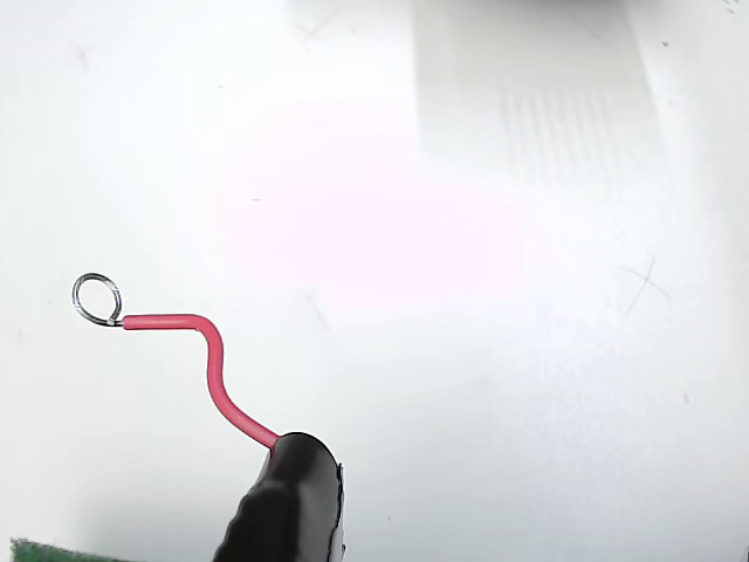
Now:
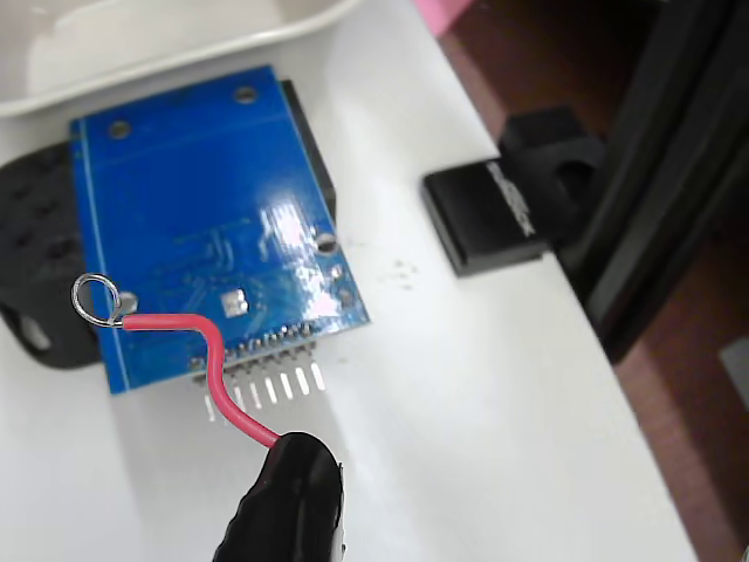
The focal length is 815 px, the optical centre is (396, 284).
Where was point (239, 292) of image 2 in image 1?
out of view
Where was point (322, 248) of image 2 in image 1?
out of view
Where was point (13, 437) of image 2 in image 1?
[311, 23]
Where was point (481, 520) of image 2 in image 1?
out of view
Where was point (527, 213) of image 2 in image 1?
out of view
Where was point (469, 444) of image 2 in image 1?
out of view
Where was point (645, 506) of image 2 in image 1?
out of view
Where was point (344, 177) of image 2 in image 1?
out of view
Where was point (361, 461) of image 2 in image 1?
[674, 115]
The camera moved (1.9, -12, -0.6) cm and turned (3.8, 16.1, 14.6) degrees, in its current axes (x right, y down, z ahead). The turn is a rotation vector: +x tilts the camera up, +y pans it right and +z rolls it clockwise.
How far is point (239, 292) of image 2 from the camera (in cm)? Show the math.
Match in image 1: out of view, so can't triangulate
Depth ≈ 24.0 cm
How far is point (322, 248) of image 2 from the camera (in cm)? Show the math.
Match in image 1: out of view, so can't triangulate
Depth ≈ 25.0 cm
